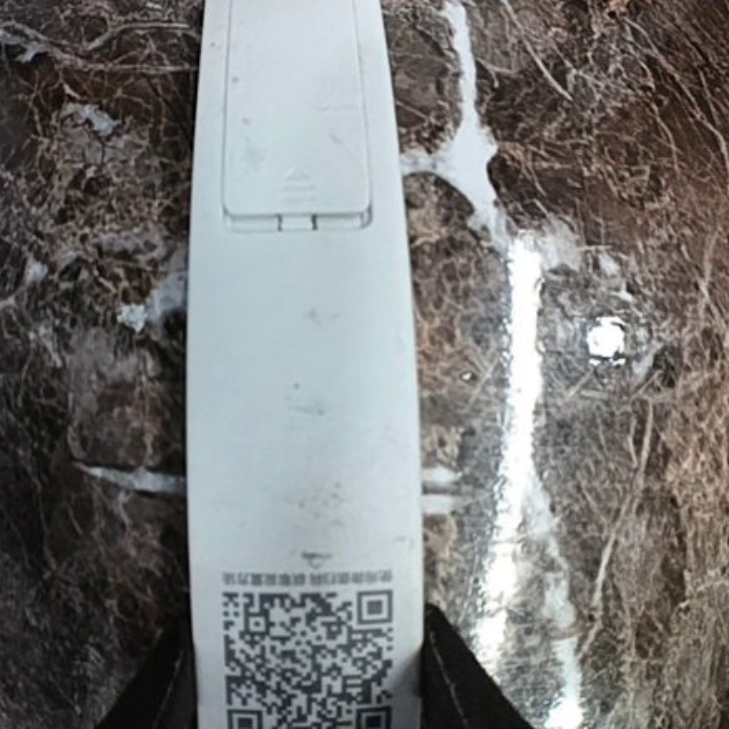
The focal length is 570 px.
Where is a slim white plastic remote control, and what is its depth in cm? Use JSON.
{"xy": [304, 462], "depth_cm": 8.1}
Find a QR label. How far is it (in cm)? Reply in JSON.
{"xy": [308, 655], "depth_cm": 7.5}
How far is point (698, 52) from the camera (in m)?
0.121
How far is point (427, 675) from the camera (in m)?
0.073
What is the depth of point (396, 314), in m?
0.086
